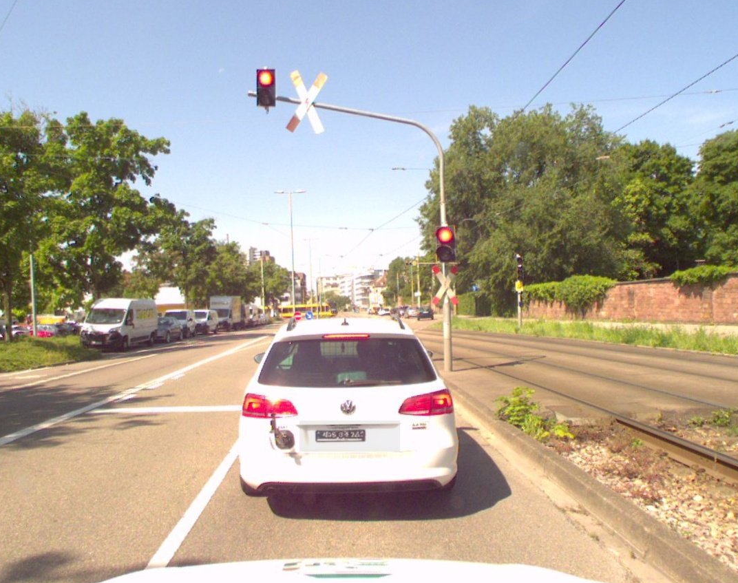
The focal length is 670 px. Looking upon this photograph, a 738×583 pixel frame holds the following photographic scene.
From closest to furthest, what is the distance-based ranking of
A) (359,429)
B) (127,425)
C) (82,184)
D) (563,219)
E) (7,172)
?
(359,429)
(127,425)
(7,172)
(82,184)
(563,219)

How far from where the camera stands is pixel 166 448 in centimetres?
723

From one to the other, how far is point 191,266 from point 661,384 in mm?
47201

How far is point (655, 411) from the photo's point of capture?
829 cm

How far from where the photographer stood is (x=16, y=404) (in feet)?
37.4

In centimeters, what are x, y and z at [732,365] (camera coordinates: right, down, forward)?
(693, 142, 1332)

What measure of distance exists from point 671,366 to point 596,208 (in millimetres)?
41941

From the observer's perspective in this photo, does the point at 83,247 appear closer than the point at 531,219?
Yes

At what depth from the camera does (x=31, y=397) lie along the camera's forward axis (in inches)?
492

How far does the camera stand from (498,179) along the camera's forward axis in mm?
62515

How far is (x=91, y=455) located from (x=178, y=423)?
203 centimetres

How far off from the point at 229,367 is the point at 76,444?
1040 cm

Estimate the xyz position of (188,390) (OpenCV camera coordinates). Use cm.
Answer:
(-355, 190, 1274)

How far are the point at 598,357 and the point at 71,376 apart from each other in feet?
43.2

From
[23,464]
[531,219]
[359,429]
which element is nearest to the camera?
[359,429]

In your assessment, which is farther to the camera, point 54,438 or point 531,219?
point 531,219

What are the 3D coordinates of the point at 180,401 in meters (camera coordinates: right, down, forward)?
(-3.25, 1.86, 11.12)

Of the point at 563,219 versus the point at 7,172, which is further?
the point at 563,219

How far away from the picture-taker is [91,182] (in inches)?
1251

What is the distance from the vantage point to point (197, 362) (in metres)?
19.9

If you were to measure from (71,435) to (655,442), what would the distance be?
270 inches

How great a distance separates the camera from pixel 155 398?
1163 centimetres

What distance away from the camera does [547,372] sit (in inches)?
517
